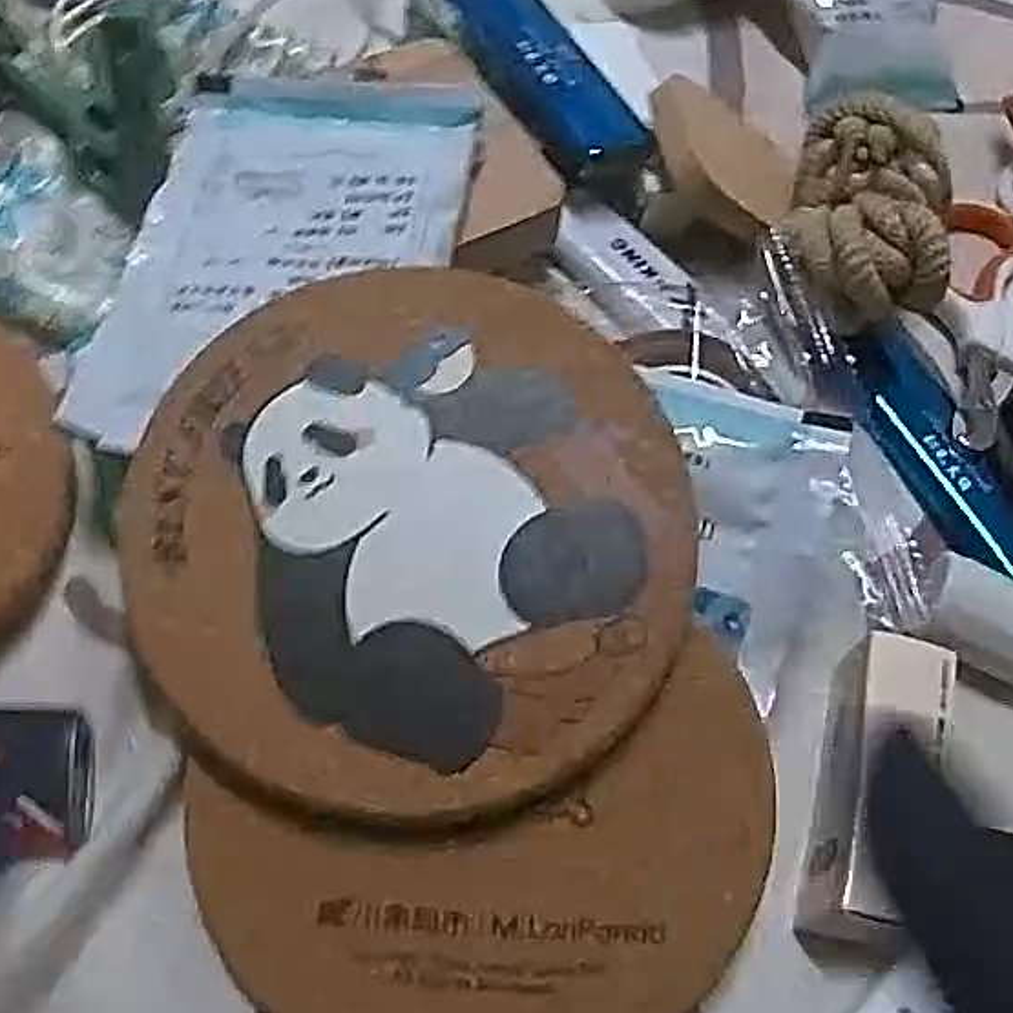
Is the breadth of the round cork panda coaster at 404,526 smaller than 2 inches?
no
